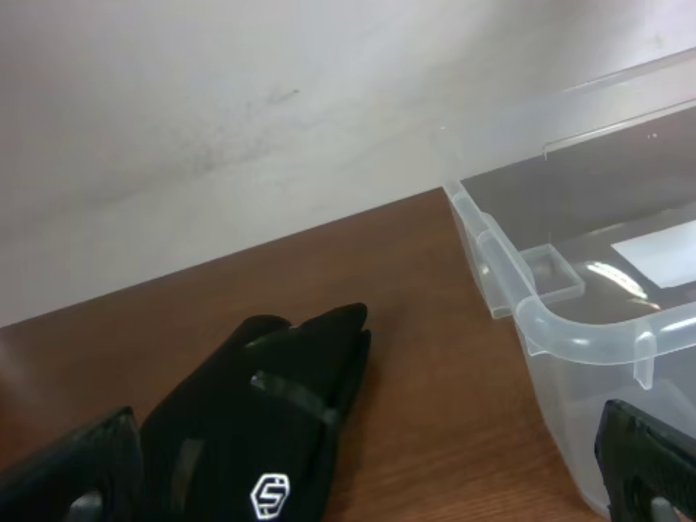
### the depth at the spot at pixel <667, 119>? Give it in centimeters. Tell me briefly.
The spot at pixel <667, 119> lies at roughly 36.7 cm from the camera.

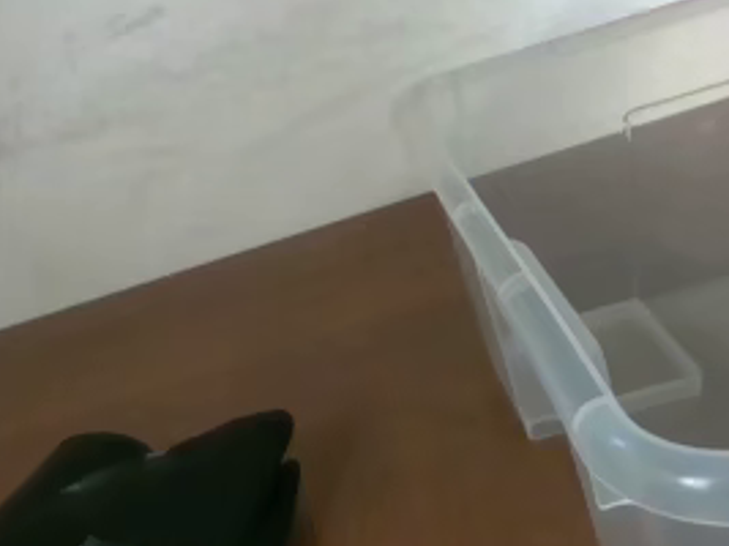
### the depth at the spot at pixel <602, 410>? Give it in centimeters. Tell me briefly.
The spot at pixel <602, 410> lies at roughly 17.0 cm from the camera.

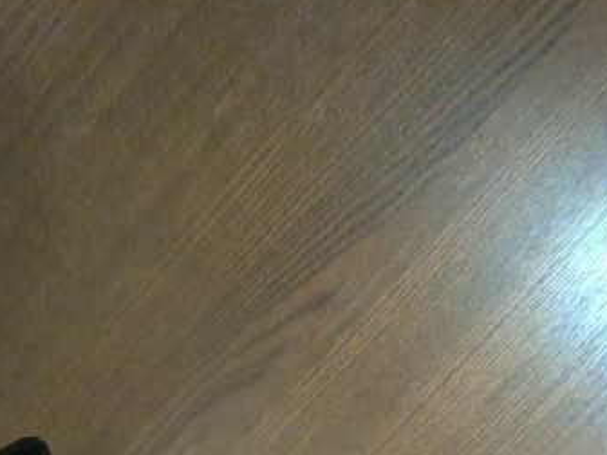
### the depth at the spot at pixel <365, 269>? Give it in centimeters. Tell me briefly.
The spot at pixel <365, 269> lies at roughly 28.3 cm from the camera.

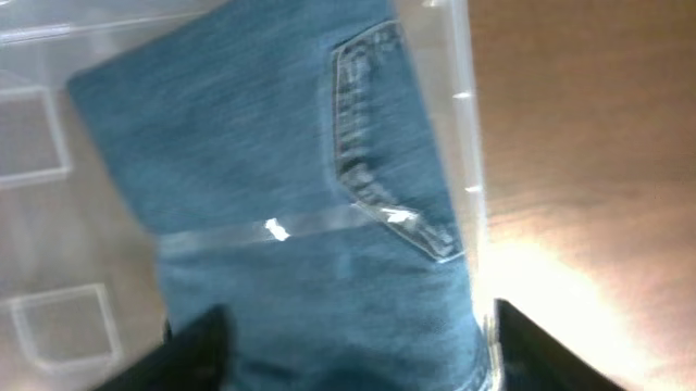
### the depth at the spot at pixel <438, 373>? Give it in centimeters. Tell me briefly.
The spot at pixel <438, 373> lies at roughly 20.9 cm from the camera.

